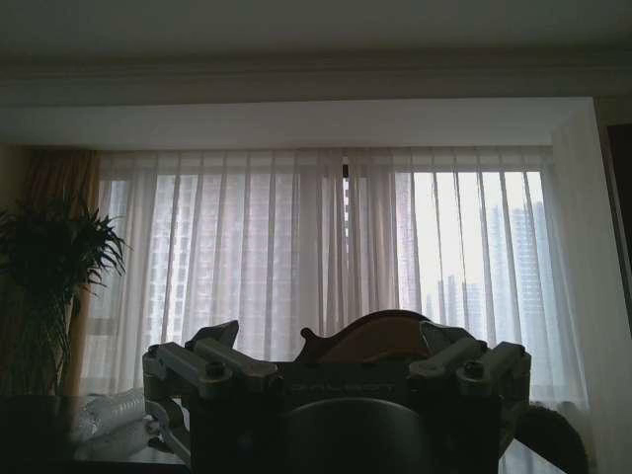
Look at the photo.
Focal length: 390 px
**Question:** depth of pixel (512, 217)
Measure in metres.
**Answer:** Around 2.91 m

**Question:** Estimate the distance that separates pixel (270, 127) and pixel (348, 36). Measure in metres.
**Answer:** Around 0.78 m

**Question:** How much distance separates the camera from pixel (270, 127) in metres?
**Answer:** Around 2.56 m

**Question:** Where along the depth axis is pixel (348, 36), counting from the camera in metres?
**Answer:** Around 2.02 m

**Question:** Is it pixel (253, 285) or pixel (180, 94) that's closer to the camera?
**Answer:** Pixel (180, 94)

**Question:** Pixel (451, 246) closer than 6 m to the lens? Write 1 for yes and 0 for no.
**Answer:** 1

